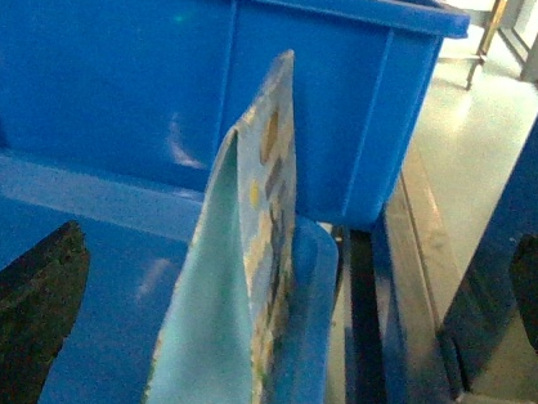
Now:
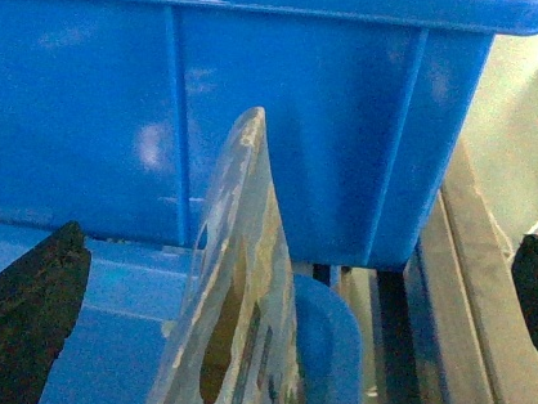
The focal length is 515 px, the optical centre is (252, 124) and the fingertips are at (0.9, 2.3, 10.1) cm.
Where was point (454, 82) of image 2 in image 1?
[411, 70]
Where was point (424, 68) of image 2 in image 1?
[390, 57]
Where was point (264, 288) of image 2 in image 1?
[284, 155]
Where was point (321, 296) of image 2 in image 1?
[310, 226]
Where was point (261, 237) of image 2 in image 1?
[287, 119]
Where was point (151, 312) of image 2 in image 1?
[177, 233]
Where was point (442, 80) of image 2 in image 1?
[402, 67]
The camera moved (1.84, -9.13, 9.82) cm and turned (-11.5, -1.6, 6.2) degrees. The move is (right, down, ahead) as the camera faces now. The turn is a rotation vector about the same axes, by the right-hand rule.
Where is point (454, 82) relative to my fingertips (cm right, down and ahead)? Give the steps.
Match in image 1: (411, 70)
Lens distortion: small
Corrected for the turn = (411, 70) rotated by (11.5, 1.6, -6.2) degrees = (422, -58)
Disparity in y = -58 - 82 = -140 px
Pixels from centre = -58 - 124 = -182 px
Depth = (focal length * move down - pixels from centre * move ahead) / disparity = (515 * (-9.13) - (-182) * 9.82) / (-140) = (-4701.95 - (-1787.24)) / (-140) = -2914.71 / (-140) = 20.8 cm
Right of the camera = (x - centre x) * depth / focal length = (454 - 252) * 20.8 / 515 = 8.2 cm
Down from the camera = (y - centre y) * depth / focal length = (82 - 124) * 20.8 / 515 = -1.7 cm
Offset = (right, down, depth) - fingertips = (8.2, -1.7, 20.8) - (0.9, 2.3, 10.1) = (7.3, -4.0, 10.7) cm
Would closing now pinch that exact spot? no
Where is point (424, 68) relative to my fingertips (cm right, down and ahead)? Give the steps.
Match in image 1: (390, 57)
Lens distortion: small
Corrected for the turn = (390, 57) rotated by (11.5, 1.6, -6.2) degrees = (399, -70)
Disparity in y = -70 - 68 = -138 px
Pixels from centre = -70 - 124 = -194 px
Depth = (focal length * move down - pixels from centre * move ahead) / disparity = (515 * (-9.13) - (-194) * 9.82) / (-138) = (-4701.95 - (-1905.08)) / (-138) = -2796.87 / (-138) = 20.3 cm
Right of the camera = (x - centre x) * depth / focal length = (424 - 252) * 20.3 / 515 = 6.8 cm
Down from the camera = (y - centre y) * depth / focal length = (68 - 124) * 20.3 / 515 = -2.2 cm
Offset = (right, down, depth) - fingertips = (6.8, -2.2, 20.3) - (0.9, 2.3, 10.1) = (5.9, -4.5, 10.2) cm
Would closing now pinch that exact spot? no
